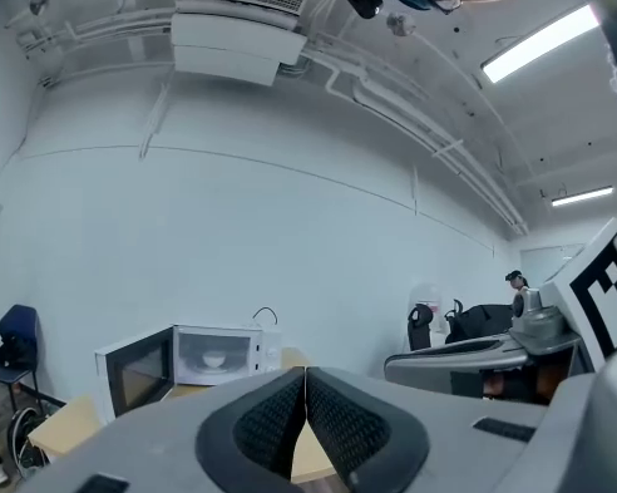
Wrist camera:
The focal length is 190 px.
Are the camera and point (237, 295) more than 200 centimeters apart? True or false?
false

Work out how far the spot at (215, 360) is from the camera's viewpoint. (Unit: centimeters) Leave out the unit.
61

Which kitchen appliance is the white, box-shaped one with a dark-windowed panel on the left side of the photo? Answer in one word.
Microwave

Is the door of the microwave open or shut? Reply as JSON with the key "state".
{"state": "open"}

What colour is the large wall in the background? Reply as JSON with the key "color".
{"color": "white"}

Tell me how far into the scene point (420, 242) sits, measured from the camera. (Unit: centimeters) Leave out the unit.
188

